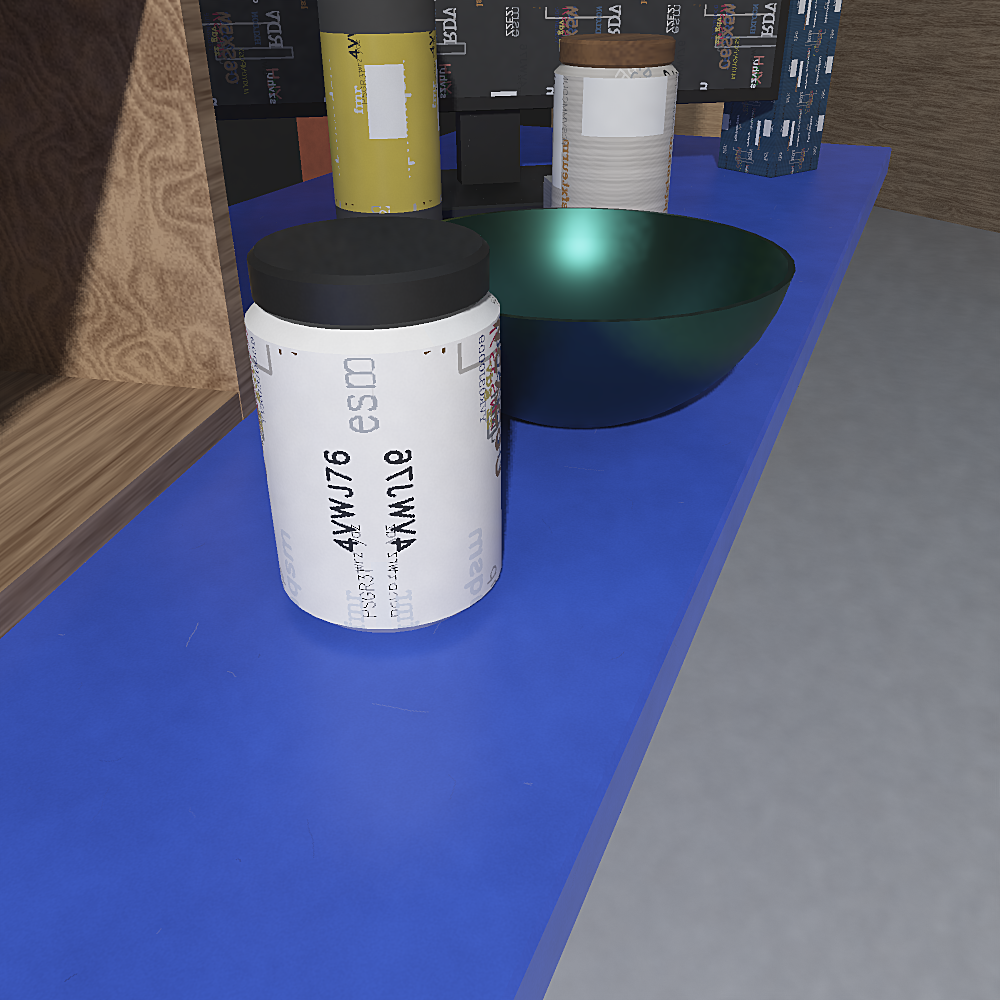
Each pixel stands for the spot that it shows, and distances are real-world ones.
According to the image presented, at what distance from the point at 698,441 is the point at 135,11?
0.951ft

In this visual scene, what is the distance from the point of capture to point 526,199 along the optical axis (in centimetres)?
82.2

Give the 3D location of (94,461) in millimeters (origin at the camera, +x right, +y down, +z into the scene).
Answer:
(-164, -16, 384)

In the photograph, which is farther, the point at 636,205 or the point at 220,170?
the point at 636,205

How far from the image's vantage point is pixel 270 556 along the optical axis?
1.142 ft

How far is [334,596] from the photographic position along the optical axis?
29.7 cm

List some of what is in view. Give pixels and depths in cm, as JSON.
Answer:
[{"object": "bowl", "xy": [622, 284], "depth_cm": 52.6}]

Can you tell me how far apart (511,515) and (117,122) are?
9.11 inches

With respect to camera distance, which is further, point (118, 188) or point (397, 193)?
point (397, 193)

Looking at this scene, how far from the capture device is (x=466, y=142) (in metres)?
0.861

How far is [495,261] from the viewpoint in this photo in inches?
20.58

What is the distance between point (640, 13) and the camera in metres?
0.830

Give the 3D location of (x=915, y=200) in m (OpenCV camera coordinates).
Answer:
(1.806, -1.302, 4.135)

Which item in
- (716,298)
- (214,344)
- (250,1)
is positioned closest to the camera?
(214,344)

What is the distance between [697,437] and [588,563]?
0.390 ft

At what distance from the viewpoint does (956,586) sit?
1.694 m

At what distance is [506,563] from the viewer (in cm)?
34.3

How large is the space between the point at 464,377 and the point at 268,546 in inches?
4.89
